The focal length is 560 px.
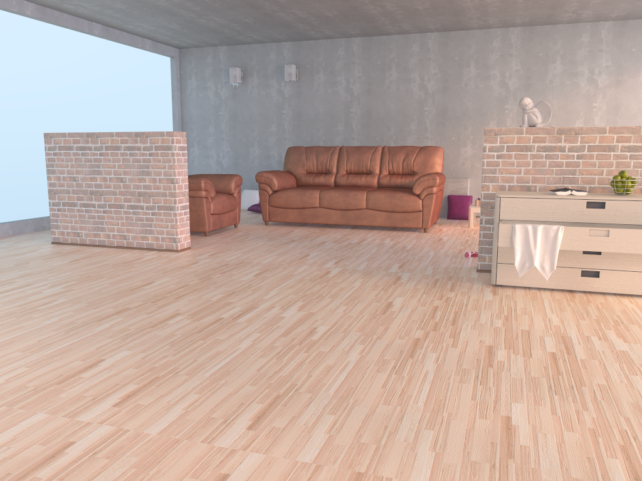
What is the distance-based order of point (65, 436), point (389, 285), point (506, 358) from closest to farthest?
point (65, 436), point (506, 358), point (389, 285)

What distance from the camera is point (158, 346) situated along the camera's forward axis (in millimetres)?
2546

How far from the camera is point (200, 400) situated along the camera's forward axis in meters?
2.00

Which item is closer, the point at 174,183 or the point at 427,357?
the point at 427,357

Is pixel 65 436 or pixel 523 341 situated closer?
pixel 65 436

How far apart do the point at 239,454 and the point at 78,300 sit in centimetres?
209

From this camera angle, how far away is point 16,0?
5815 mm

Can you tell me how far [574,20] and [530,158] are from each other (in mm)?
3906

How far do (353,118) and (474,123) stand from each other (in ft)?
5.52

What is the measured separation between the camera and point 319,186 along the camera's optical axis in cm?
689

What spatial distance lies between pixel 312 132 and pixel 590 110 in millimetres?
3711

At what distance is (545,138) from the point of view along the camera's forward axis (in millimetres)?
3868

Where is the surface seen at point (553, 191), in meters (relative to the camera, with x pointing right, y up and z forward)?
(1.51, 0.32, 3.61)

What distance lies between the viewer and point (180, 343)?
259cm

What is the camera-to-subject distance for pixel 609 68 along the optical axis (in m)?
6.87

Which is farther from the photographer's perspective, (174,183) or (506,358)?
(174,183)

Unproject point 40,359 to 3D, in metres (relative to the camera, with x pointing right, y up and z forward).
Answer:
(-1.20, -0.51, 2.38)

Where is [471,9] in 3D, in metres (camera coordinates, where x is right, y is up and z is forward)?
(1.69, 2.60, 6.25)

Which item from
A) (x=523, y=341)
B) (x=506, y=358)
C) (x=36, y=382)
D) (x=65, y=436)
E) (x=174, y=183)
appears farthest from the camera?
(x=174, y=183)

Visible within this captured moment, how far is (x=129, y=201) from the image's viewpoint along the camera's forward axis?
5026mm

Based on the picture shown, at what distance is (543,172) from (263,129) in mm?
5271

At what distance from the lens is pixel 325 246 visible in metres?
5.26

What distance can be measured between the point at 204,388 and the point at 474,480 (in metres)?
1.04
